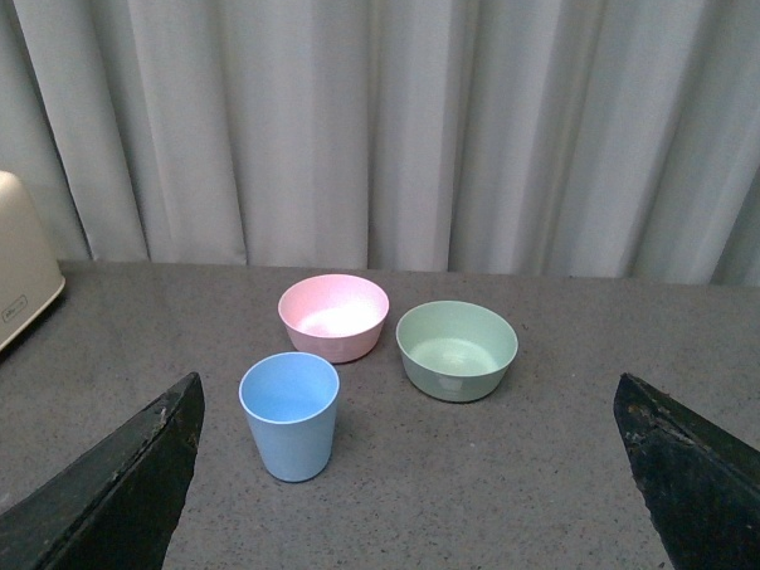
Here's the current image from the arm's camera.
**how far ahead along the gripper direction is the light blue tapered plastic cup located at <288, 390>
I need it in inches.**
9.7 inches

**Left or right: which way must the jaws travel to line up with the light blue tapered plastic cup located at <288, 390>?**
Left

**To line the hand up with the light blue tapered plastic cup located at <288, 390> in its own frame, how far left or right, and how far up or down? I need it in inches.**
2.7 inches left; 9.1 inches down

